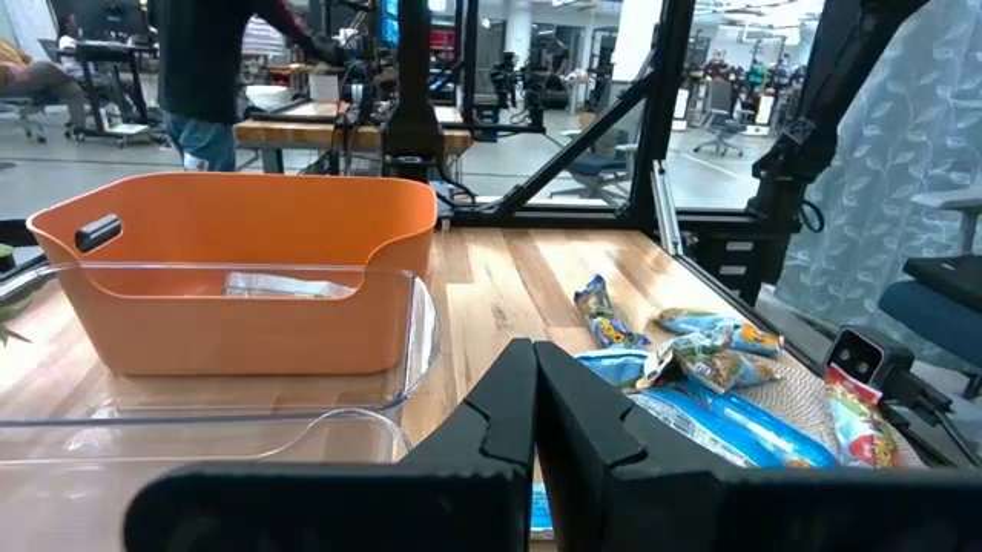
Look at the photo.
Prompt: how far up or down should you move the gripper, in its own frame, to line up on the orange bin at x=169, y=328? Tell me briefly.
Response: Go 9.5 cm down.

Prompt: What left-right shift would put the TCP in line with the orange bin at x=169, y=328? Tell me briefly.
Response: It comes to 24.1 cm left.

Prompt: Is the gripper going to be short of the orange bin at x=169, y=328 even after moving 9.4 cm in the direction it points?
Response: Yes.

